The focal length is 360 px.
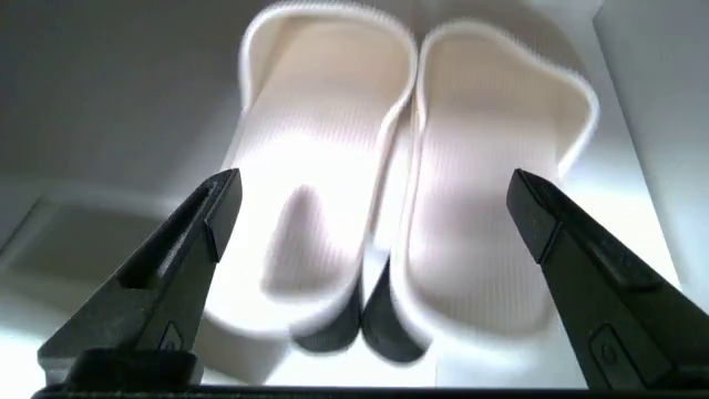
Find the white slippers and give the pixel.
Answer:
(400,222)

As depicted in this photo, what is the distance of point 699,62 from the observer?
22.9 centimetres

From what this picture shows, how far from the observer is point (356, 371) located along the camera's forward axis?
34.7 cm

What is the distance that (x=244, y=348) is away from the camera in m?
0.36
